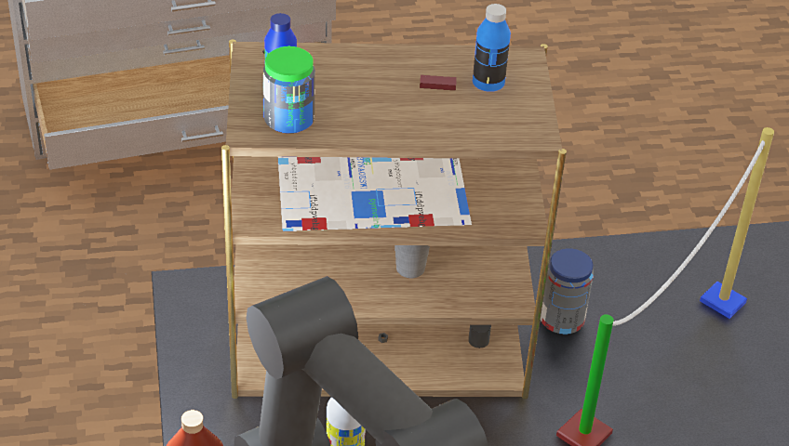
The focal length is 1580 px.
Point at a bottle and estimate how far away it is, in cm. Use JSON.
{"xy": [491, 50], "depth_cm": 238.7}
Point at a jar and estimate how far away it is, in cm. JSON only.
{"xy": [567, 291], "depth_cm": 275.3}
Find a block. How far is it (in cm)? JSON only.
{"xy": [437, 83], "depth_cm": 243.3}
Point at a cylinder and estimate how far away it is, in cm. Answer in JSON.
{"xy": [479, 335], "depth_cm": 275.6}
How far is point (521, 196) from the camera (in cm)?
253.6
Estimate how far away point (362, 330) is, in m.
2.797
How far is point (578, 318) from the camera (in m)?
2.808
